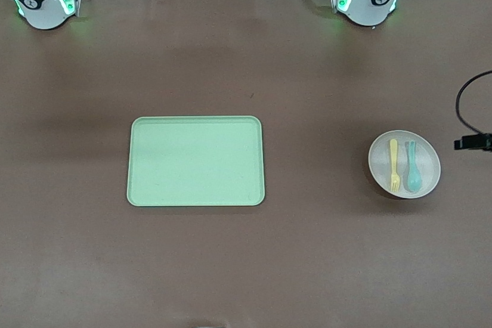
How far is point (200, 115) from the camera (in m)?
1.180
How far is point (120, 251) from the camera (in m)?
1.048
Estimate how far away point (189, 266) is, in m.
1.029
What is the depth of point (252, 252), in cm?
103.9
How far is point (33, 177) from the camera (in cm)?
112.6
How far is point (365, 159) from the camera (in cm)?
111.7
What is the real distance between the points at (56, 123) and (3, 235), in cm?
34.5
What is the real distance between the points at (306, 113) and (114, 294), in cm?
74.0
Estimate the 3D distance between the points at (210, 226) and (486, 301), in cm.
71.3
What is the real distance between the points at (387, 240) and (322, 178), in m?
0.230
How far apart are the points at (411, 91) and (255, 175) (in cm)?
55.5
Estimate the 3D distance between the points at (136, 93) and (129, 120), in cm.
9.1
